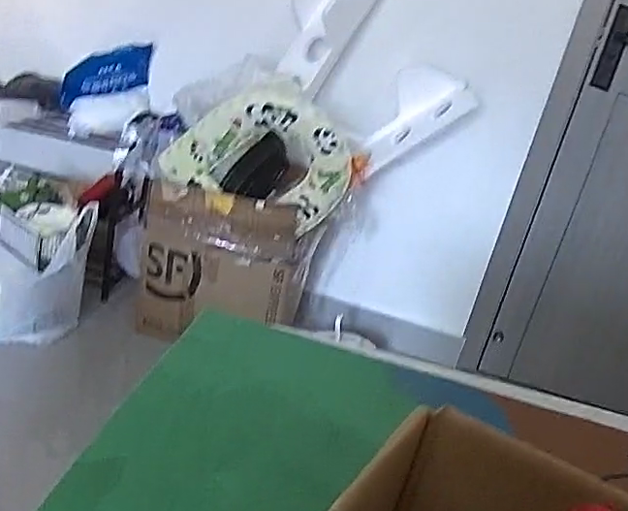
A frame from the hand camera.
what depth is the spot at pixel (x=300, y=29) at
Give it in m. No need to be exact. 1.7m.
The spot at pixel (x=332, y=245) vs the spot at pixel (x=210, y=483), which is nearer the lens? The spot at pixel (x=210, y=483).
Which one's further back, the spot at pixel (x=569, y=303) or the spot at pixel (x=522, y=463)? The spot at pixel (x=569, y=303).
